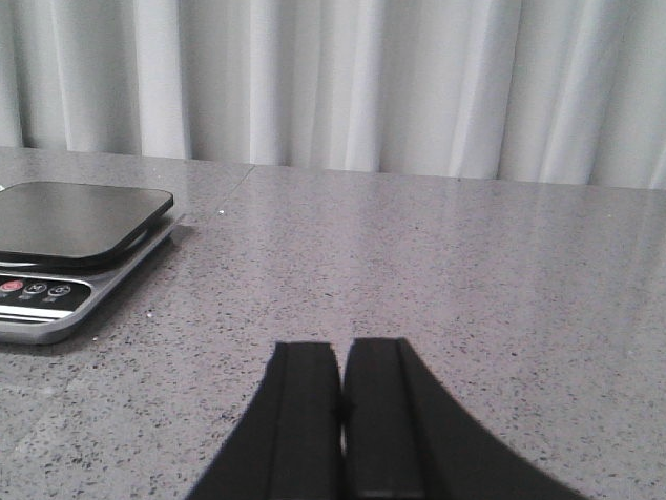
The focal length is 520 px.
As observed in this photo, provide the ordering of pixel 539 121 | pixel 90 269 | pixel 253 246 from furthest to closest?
pixel 539 121 > pixel 253 246 > pixel 90 269

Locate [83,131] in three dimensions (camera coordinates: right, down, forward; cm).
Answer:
(-34.0, -16.1, 70.5)

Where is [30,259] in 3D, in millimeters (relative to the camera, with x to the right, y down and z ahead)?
(-186, 6, 321)

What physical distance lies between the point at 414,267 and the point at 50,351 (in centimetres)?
26.2

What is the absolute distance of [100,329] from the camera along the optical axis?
0.311 m

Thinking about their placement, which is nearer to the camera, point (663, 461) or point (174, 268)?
point (663, 461)

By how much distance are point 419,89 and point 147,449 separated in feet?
1.840

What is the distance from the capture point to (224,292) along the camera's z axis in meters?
0.363

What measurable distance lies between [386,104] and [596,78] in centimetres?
25.7

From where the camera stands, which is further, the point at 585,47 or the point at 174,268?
the point at 585,47

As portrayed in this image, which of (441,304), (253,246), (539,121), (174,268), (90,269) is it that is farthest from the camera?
(539,121)

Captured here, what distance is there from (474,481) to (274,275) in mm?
334

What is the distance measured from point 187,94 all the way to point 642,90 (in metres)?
0.577

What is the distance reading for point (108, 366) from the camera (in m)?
0.280

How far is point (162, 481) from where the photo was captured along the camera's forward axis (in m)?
0.214

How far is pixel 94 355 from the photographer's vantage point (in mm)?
288

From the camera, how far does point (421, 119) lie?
682 millimetres

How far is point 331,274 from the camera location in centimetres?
40.0

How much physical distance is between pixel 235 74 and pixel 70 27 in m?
0.208

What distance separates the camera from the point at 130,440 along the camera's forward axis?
23.4 cm

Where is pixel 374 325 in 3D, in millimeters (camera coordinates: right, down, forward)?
(27, 49, 336)

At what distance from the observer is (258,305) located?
34.9 cm
